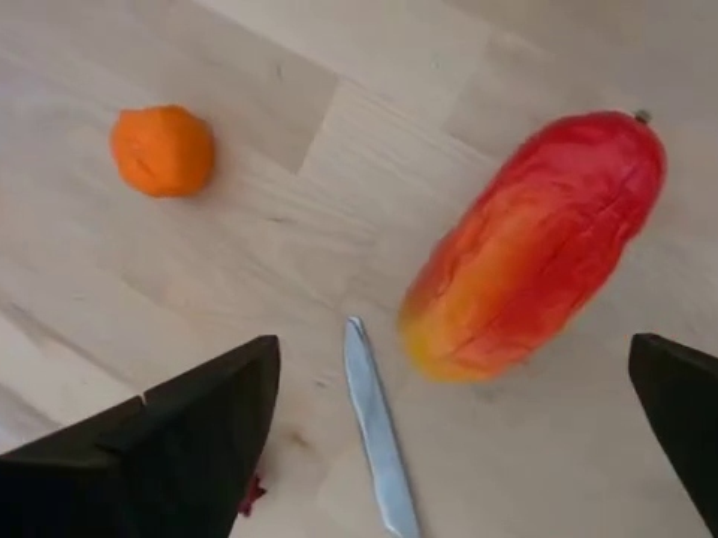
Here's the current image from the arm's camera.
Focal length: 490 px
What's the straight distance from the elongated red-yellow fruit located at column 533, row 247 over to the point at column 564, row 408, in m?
0.092 meters
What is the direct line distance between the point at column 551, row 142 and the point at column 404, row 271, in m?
0.090 meters
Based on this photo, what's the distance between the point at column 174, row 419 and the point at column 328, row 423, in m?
0.174 meters
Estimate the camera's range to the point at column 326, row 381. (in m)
0.233 meters
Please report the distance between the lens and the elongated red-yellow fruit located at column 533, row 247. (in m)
0.146 meters
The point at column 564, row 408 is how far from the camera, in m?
0.199 meters
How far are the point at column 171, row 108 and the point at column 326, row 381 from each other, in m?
0.142 meters
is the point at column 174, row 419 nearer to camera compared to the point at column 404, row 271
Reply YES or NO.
YES
